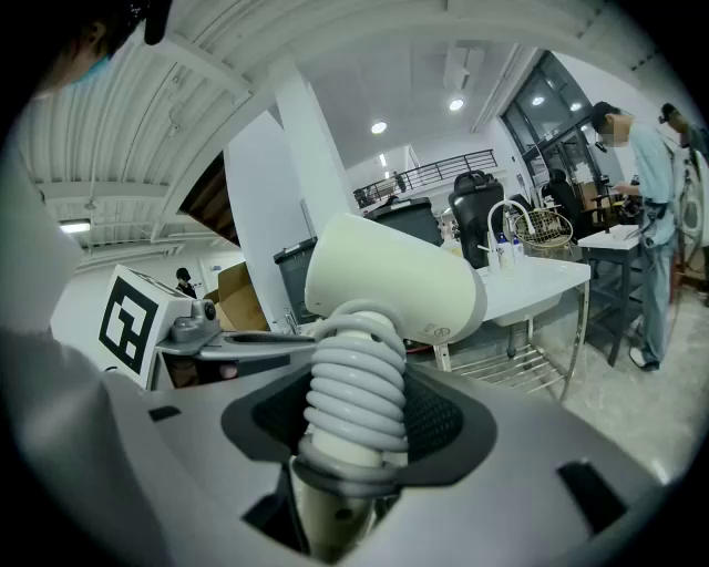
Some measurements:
<question>With the spot at pixel x=261, y=289 as zero, what's the depth of the spot at pixel x=428, y=160?
a. 3.82 m b. 1.12 m c. 0.61 m d. 2.07 m</question>
<answer>a</answer>
<question>With the spot at pixel x=258, y=284 as zero, what's the depth of the spot at pixel x=380, y=191?
a. 8.99 m b. 6.29 m c. 3.08 m d. 4.40 m</question>
<answer>d</answer>
<question>With the spot at pixel x=428, y=291 as zero, what's the depth of the spot at pixel x=460, y=371?
a. 0.54 m b. 0.37 m c. 0.80 m d. 1.17 m</question>
<answer>c</answer>
<question>Depth reading at the spot at pixel x=221, y=264?
a. 1.52 m b. 3.25 m c. 0.71 m d. 0.33 m</question>
<answer>b</answer>
